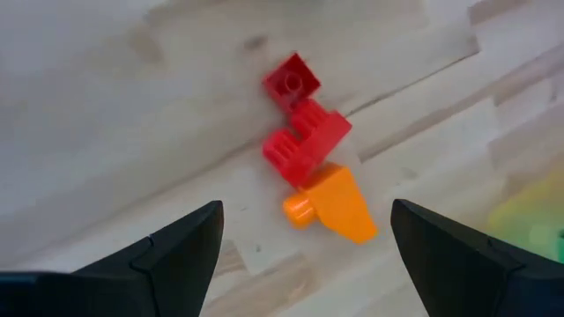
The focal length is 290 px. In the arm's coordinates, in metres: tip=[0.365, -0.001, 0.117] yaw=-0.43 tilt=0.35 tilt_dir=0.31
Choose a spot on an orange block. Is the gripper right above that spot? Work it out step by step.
Orange block: at (328, 201)
Where the gripper would land: (256, 167)
Offset right in the picture ≈ 0.049 m
Offset up in the picture ≈ -0.024 m
Picture right, in the arm's axes = (cos(yaw), sin(yaw)) = (cos(-0.43), sin(-0.43)) = (0.909, -0.417)
Picture up, in the arm's axes = (-sin(yaw), cos(yaw)) = (0.417, 0.909)
Move = offset right × picture right + offset up × picture up = 0.049 × (0.909, -0.417) + (-0.024) × (0.417, 0.909) = (0.035, -0.042) m
Target = tip + move = (0.365, -0.001) + (0.035, -0.042) = (0.400, -0.043) m
Distance to move = √(0.035² + (-0.042)²) = 0.055 m
Lined up (within 0.02 m)? 0.055 ≥ 0.02, so no
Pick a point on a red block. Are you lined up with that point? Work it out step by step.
Red block: at (291, 84)
Where the gripper would land: (256, 167)
Offset right in the picture ≈ 0.024 m
Offset up in the picture ≈ 0.064 m
Picture right, in the arm's axes = (cos(yaw), sin(yaw)) = (cos(-0.43), sin(-0.43)) = (0.909, -0.417)
Picture up, in the arm's axes = (-sin(yaw), cos(yaw)) = (0.417, 0.909)
Move = offset right × picture right + offset up × picture up = 0.024 × (0.909, -0.417) + 0.064 × (0.417, 0.909) = (0.049, 0.048) m
Target = tip + move = (0.365, -0.001) + (0.049, 0.048) = (0.414, 0.047) m
Distance to move = √(0.049² + 0.048²) = 0.069 m
Lined up (within 0.02 m)? 0.069 ≥ 0.02, so no
